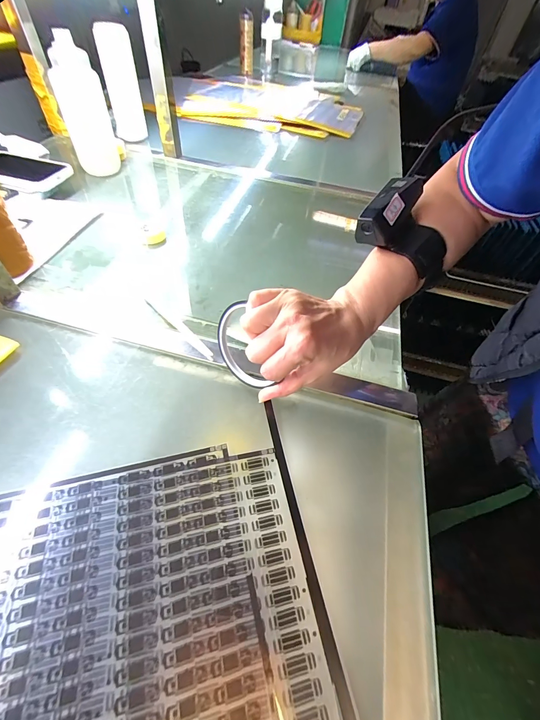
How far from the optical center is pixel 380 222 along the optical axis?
0.266m

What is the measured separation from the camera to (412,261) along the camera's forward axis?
284 mm

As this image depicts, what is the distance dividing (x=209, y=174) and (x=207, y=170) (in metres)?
0.024

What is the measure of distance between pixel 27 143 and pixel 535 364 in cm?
93.2

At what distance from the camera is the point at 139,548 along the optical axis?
0.217 meters

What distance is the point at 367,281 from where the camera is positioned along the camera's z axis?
0.283 metres

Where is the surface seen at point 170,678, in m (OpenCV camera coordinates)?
(-0.061, 0.194, 0.178)

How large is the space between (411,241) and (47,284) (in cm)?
43.8

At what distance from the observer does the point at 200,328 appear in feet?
1.212

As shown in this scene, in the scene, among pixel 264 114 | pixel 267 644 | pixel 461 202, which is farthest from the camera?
pixel 264 114

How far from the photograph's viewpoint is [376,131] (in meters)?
1.042

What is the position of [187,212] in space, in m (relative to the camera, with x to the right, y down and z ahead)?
(-0.146, -0.259, 0.534)

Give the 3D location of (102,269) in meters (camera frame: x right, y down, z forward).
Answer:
(-0.235, -0.126, 0.421)

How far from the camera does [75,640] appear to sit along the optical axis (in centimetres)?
18.4

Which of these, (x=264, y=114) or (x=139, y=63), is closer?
(x=139, y=63)

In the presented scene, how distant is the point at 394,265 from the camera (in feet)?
0.932

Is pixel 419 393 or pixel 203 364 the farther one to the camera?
pixel 419 393

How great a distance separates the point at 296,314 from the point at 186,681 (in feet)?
0.830

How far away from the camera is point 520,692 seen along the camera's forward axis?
764 millimetres

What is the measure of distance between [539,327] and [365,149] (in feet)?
3.595

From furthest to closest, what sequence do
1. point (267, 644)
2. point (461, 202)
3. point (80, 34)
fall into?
point (80, 34), point (461, 202), point (267, 644)

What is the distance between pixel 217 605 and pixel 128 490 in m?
0.108
